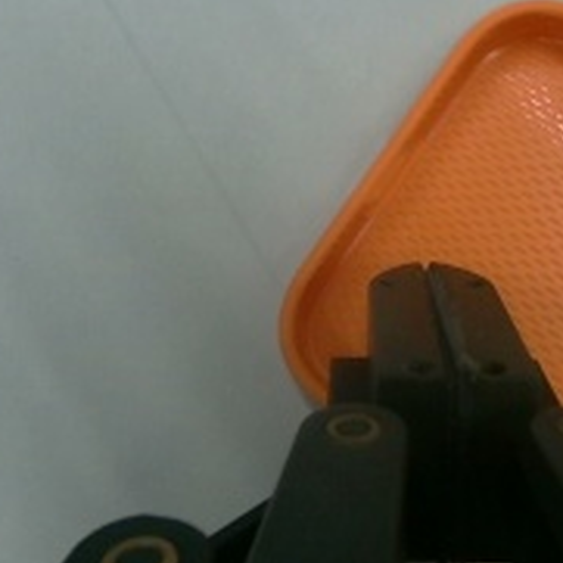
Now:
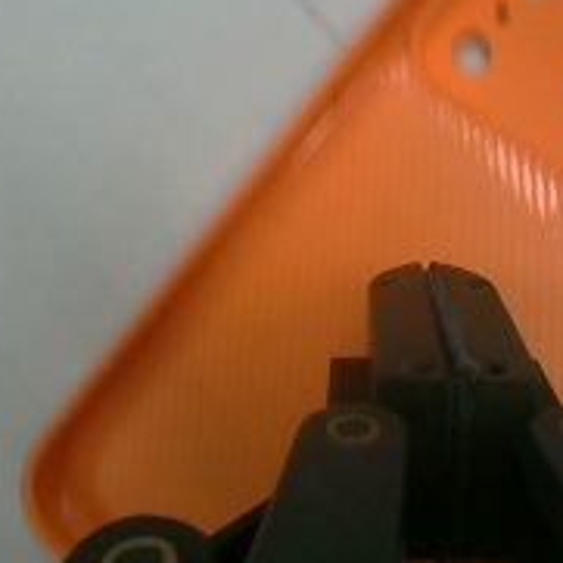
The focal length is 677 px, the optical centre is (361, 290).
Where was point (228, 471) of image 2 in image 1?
hidden
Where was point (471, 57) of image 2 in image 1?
moved
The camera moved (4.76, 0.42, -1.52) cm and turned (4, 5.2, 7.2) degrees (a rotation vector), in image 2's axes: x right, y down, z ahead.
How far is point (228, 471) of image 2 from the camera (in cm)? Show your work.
Same point in image 1: hidden, so can't triangulate
Depth ≈ 10.8 cm
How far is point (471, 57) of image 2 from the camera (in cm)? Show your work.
Same point in image 1: it moved, so can't triangulate
Depth ≈ 13.1 cm
